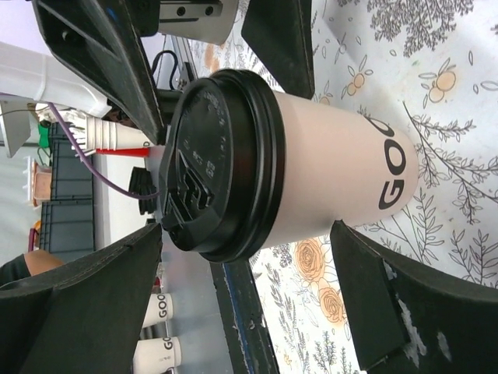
Operator: Give me the range from the camera to the cup at column 263, row 167.
[A] 235 mm
[B] 110 mm
[C] 161 mm
Robot: B
Operator: Tell me the sideways offset of the lid at column 222, row 171 relative to the end effector. In mm, please.
Robot: 9 mm left
Operator: Which way, and how far, should the hand shift sideways to be centered on the cup at column 263, row 167 in mm?
Robot: 6 mm right
